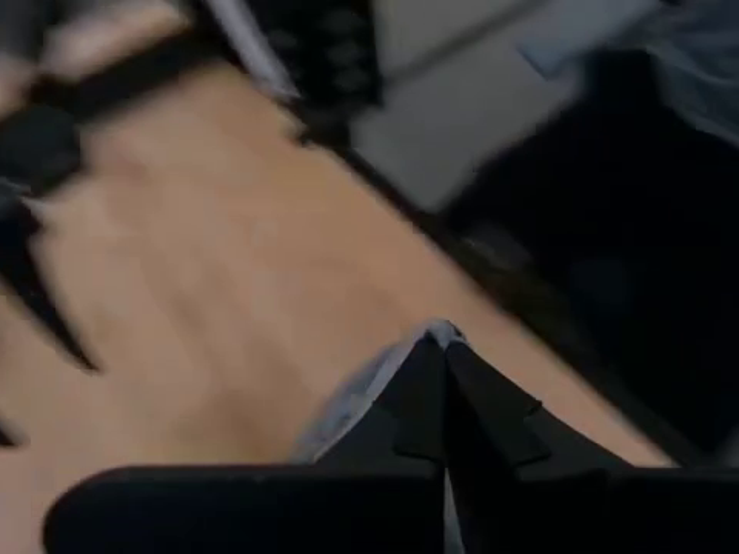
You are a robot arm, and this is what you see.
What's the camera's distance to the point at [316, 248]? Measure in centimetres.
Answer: The depth is 43.7 cm.
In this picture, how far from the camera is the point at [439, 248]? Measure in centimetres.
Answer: I'd estimate 42.2 cm.
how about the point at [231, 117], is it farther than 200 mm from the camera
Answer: yes
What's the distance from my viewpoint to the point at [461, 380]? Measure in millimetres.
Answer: Somewhere near 85 mm.
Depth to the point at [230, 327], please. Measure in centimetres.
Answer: Maybe 40.6 cm.
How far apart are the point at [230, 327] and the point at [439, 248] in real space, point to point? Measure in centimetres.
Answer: Close to 18.3 cm.
